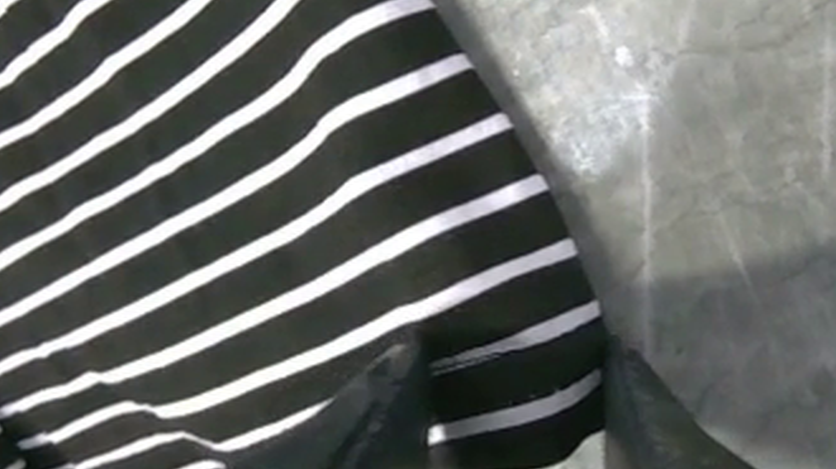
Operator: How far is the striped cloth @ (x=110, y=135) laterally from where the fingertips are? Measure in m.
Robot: 0.072 to the left
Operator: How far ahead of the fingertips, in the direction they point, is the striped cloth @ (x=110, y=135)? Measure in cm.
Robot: 4.5
